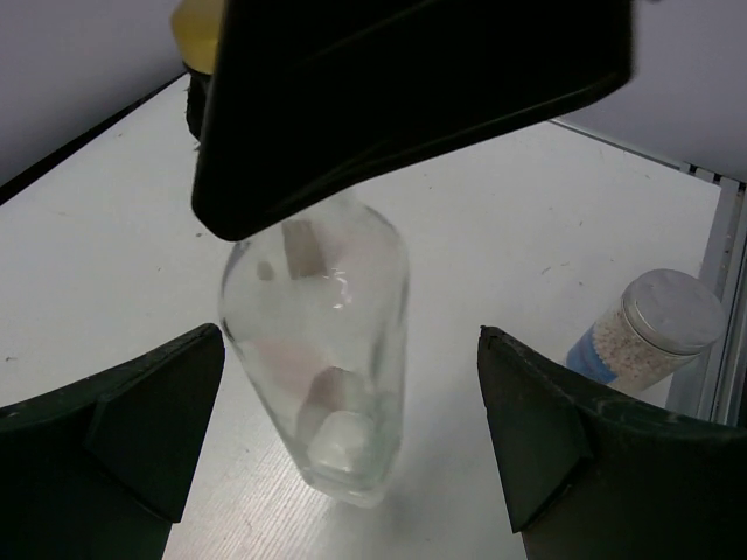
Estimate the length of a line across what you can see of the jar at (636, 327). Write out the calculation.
True size ≈ 5.4 cm
Edge pixels: (614, 305), (677, 367)
Apparent size = √((677 - 614)² + (367 - 305)²) = 88 px
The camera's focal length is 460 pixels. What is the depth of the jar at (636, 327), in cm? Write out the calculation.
Depth = focal length · true size / apparent size = 460 · 5.4 / 88 = 28.2 cm
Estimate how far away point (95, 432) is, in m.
0.080
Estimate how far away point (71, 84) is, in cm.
56.0
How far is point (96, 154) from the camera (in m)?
0.558
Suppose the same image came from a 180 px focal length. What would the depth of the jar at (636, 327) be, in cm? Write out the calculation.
Depth = focal length · true size / apparent size = 180 · 5.4 / 88 = 11.0 cm
